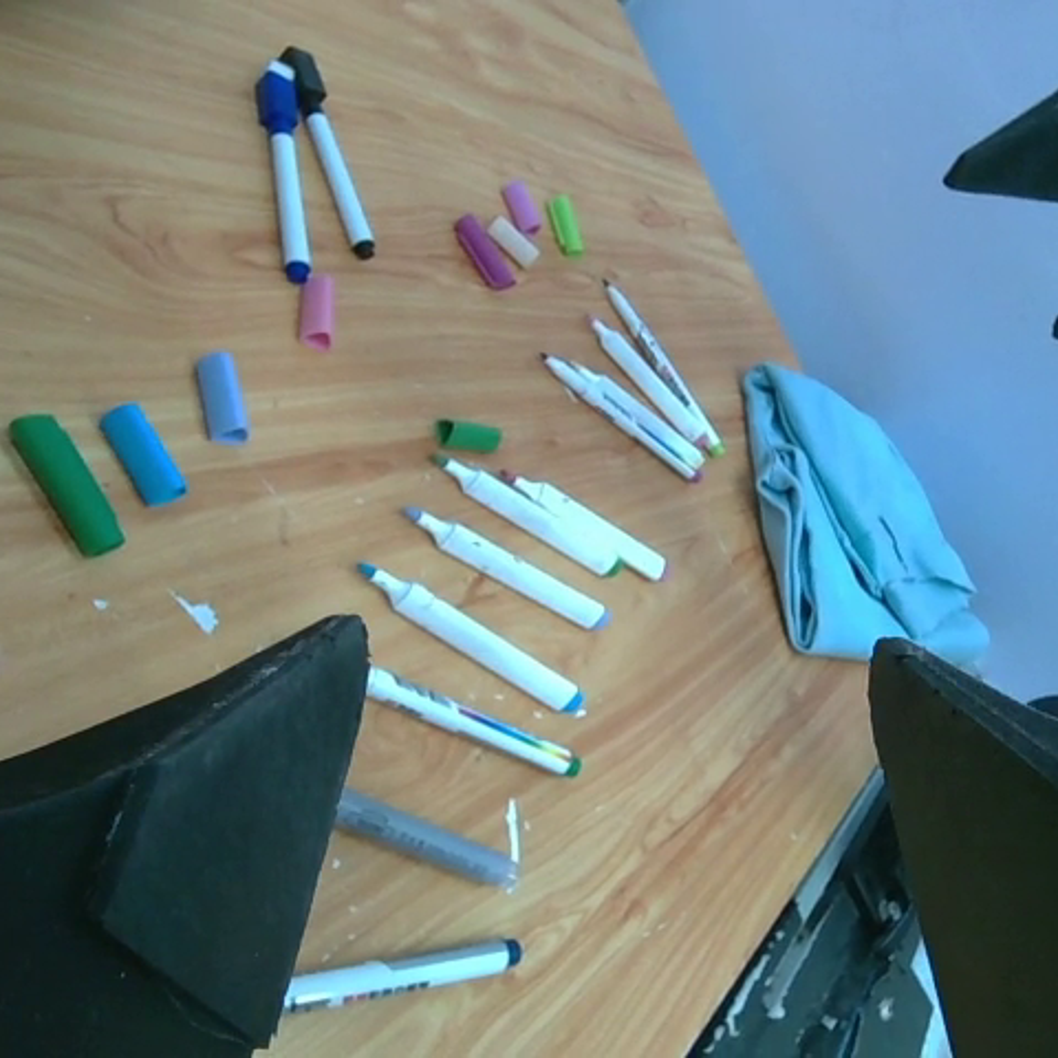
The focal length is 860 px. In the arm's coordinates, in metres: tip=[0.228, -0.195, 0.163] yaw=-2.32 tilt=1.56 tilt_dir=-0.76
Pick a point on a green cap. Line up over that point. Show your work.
Green cap: at (47, 450)
Spot straight below the gripper: (202, 846)
Offset right in the image ≈ -0.080 m
Offset up in the image ≈ 0.084 m
Image right, in the arm's axes = (cos(yaw), sin(yaw)) = (cos(-2.32), sin(-2.32)) = (-0.681, -0.732)
Image up, in the arm's axes = (-sin(yaw), cos(yaw)) = (0.732, -0.681)
Move = offset right × image right + offset up × image up = -0.080 × (-0.681, -0.732) + 0.084 × (0.732, -0.681) = (0.116, 0.001) m
Goal = tip + move = (0.228, -0.195) + (0.116, 0.001) = (0.344, -0.194) m
Length of the move = √(0.116² + 0.001²) = 0.116 m
Lined up before the move (within 0.02 m)? 0.116 ≥ 0.02, so no
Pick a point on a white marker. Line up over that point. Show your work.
White marker: at (494, 494)
Spot straight below the gripper: (202, 846)
Offset right in the image ≈ 0.071 m
Offset up in the image ≈ 0.170 m
Image right, in the arm's axes = (cos(yaw), sin(yaw)) = (cos(-2.32), sin(-2.32)) = (-0.681, -0.732)
Image up, in the arm's axes = (-sin(yaw), cos(yaw)) = (0.732, -0.681)
Move = offset right × image right + offset up × image up = 0.071 × (-0.681, -0.732) + 0.170 × (0.732, -0.681) = (0.076, -0.168) m
Goal = tip + move = (0.228, -0.195) + (0.076, -0.168) = (0.304, -0.363) m
Length of the move = √(0.076² + (-0.168)²) = 0.184 m
Lined up before the move (within 0.02 m)? 0.184 ≥ 0.02, so no
